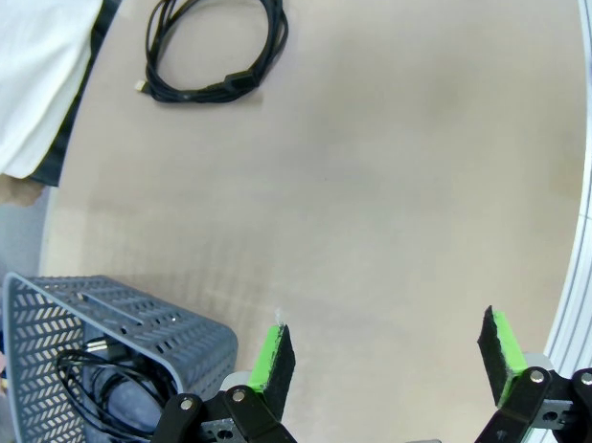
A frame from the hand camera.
Where along the depth axis is the spot at x=337, y=48, counting from the camera (cm)? Answer in JSON. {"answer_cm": 31.8}
Tell me the distance between the camera and the spot at x=269, y=176. Report lengths in cm. Answer in JSON. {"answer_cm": 32.7}
Q: distance between the spot at x=415, y=206 and the spot at x=495, y=15 (cm)? Answer in JSON. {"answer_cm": 23.7}
Estimate the distance from the camera to the spot at x=415, y=206. Report lengths in cm. Answer in JSON. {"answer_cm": 29.9}
Estimate the distance from the camera to the spot at x=495, y=15. Report lengths in cm. Answer in JSON. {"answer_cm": 28.4}
Tell me how far into the scene the spot at x=556, y=25 sits, measured from the camera. Report lengths in cm. Answer in JSON. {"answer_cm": 26.7}
